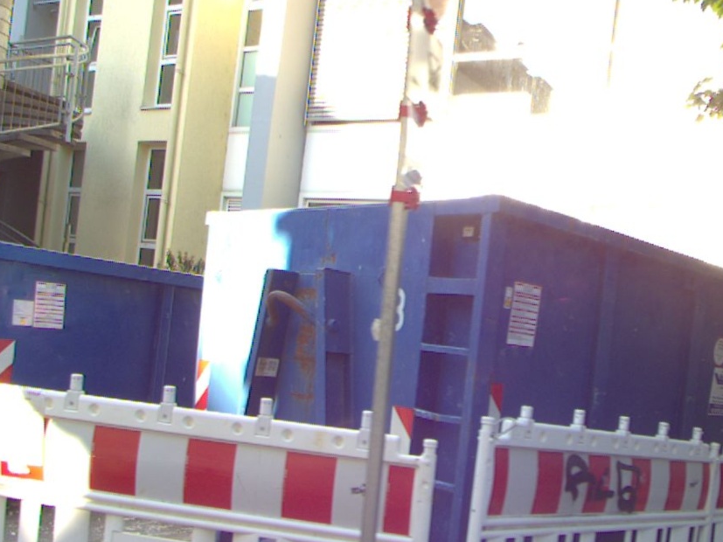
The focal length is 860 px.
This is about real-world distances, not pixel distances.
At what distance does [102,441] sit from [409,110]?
179 cm

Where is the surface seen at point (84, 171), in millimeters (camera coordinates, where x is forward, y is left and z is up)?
(14892, 4482, 1518)

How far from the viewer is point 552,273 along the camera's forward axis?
4.17 meters

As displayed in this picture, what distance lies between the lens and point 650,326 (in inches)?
188

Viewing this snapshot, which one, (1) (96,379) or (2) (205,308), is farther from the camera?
(1) (96,379)

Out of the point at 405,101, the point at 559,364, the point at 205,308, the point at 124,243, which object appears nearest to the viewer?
the point at 405,101

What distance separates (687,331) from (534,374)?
147 centimetres

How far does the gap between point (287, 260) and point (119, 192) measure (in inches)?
398

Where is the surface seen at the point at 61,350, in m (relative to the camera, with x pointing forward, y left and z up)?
(5.94, 1.98, -0.53)

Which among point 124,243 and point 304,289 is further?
point 124,243

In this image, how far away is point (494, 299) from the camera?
3836mm

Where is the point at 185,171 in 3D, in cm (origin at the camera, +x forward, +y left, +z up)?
(1379, 265, 143)

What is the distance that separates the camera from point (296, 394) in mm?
4742

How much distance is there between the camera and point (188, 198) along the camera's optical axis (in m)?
13.9

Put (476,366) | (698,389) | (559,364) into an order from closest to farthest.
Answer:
(476,366) → (559,364) → (698,389)

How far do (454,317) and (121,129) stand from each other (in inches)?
452

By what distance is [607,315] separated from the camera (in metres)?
4.44

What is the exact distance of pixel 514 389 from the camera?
3.98m

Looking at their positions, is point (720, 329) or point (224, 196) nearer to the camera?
point (720, 329)

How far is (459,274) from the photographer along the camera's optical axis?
4.12 meters

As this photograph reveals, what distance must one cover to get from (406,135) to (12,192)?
15.3 m

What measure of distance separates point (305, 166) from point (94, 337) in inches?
302

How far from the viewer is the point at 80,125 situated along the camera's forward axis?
13179 mm
